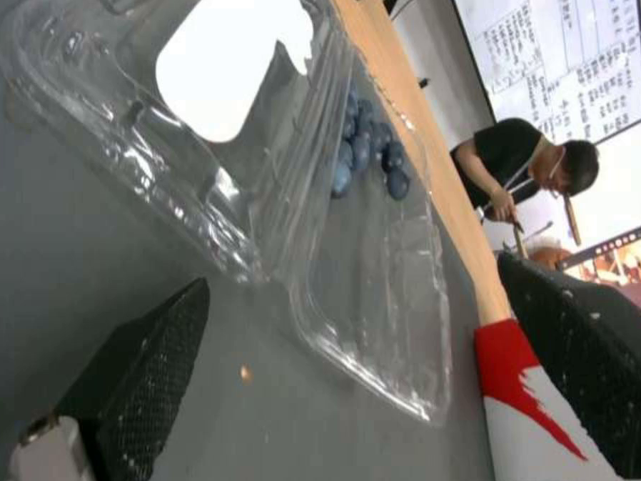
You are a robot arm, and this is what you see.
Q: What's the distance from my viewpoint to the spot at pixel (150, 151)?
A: 5.1in
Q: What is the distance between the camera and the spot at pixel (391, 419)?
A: 8.6in
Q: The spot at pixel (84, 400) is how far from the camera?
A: 2.8in
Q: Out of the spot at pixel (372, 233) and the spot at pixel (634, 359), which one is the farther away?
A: the spot at pixel (372, 233)
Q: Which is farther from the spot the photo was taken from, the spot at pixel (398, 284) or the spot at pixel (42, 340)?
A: the spot at pixel (398, 284)
